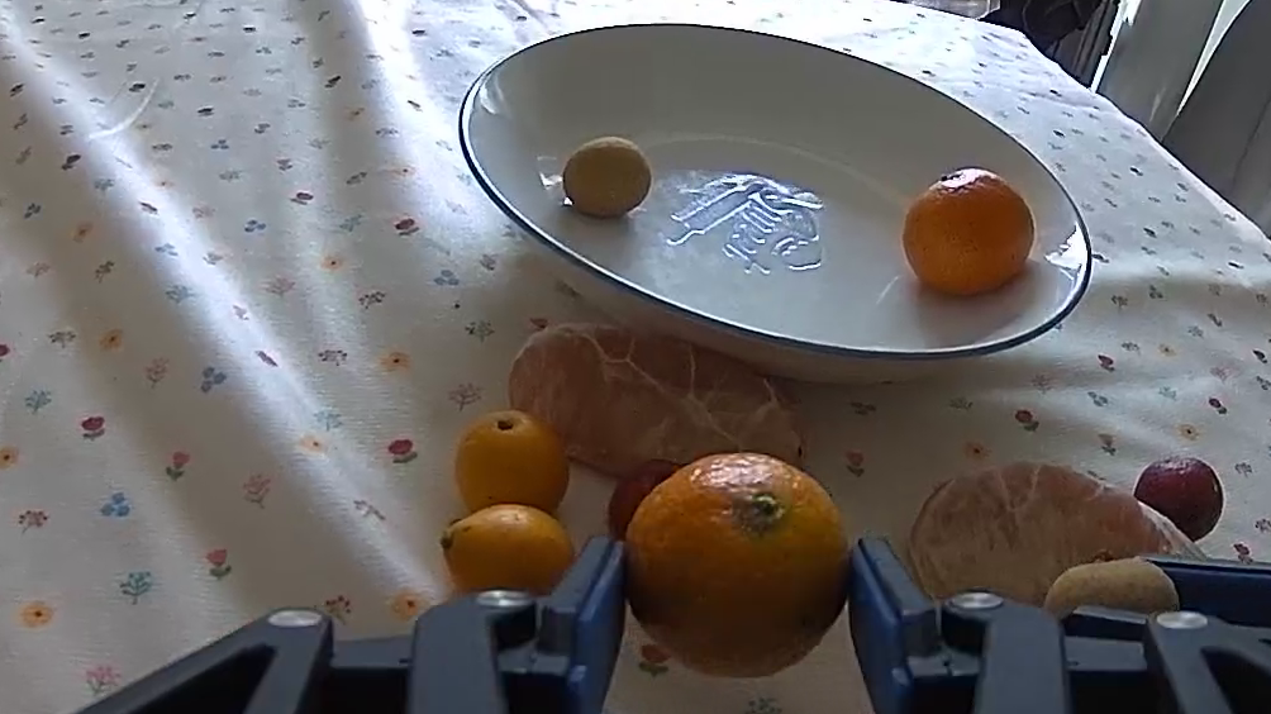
> If the picture were reflected across its vertical centre line, is the pale round fruit near 608,174 then to the right or left of the dark red fruit near 1184,488?
right
> If the lens is focused on the orange near 734,551, should I tell the photographer to turn the focus farther or nearer to sharpen the dark red fruit near 1184,488?
farther
> Is the claim 'the dark red fruit near 1184,488 is not on the right side of the photo' correct?
no
> If a point cloud filter discards everything nearer than a cutoff distance, which of the orange near 734,551 or the dark red fruit near 1184,488 could survive while the other is cut?
the dark red fruit
